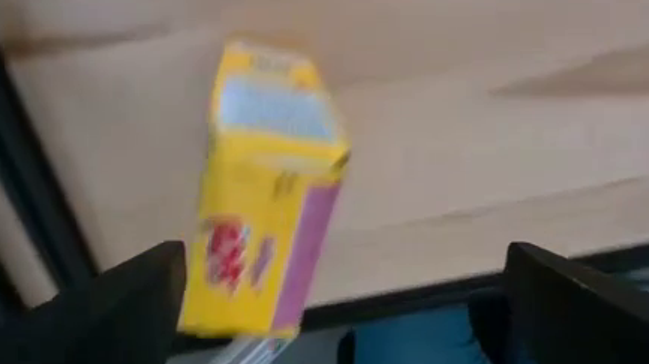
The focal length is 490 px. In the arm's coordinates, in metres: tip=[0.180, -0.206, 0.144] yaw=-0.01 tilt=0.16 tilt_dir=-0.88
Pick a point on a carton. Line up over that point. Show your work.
Carton: at (279, 149)
Where the gripper would land: (329, 190)
Offset right in the image ≈ -0.014 m
Offset up in the image ≈ 0.012 m
Image right, in the arm's axes = (cos(yaw), sin(yaw)) = (cos(-0.01), sin(-0.01)) = (1.000, -0.010)
Image up, in the arm's axes = (-sin(yaw), cos(yaw)) = (0.010, 1.000)
Move = offset right × image right + offset up × image up = -0.014 × (1.000, -0.010) + 0.012 × (0.010, 1.000) = (-0.014, 0.012) m
Goal = tip + move = (0.180, -0.206) + (-0.014, 0.012) = (0.166, -0.194) m
Distance to move = √((-0.014)² + 0.012²) = 0.018 m
Lined up already (within 0.02 m)? 0.018 < 0.02, so yes
